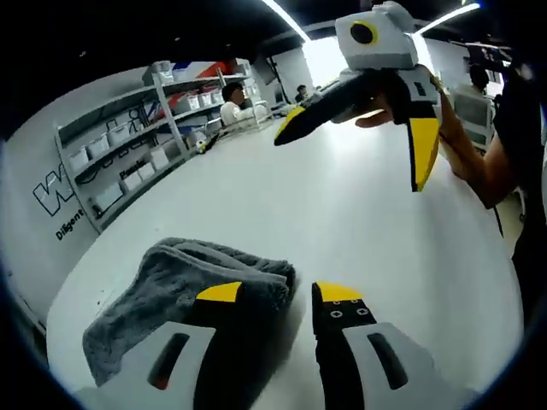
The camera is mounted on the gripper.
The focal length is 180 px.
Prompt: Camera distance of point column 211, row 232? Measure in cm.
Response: 26.5 centimetres from the camera.

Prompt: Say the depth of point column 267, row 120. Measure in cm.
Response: Around 117.3 centimetres.

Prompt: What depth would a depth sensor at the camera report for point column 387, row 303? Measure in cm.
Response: Roughly 10.5 centimetres.

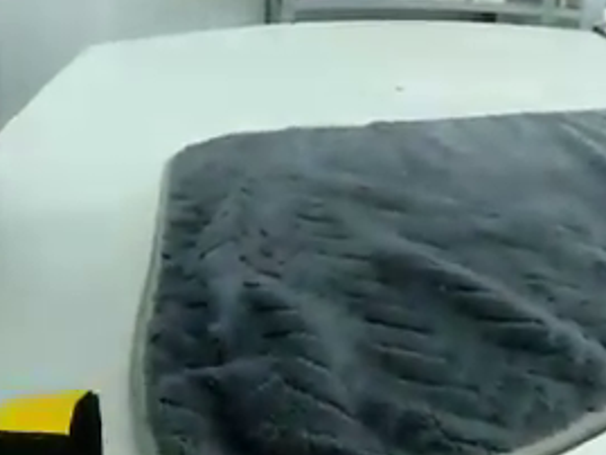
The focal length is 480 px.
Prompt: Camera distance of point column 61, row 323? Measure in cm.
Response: 22.3 centimetres from the camera.

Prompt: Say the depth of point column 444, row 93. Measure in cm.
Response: Around 53.1 centimetres.

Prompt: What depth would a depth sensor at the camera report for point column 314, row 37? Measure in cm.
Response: Roughly 87.4 centimetres.

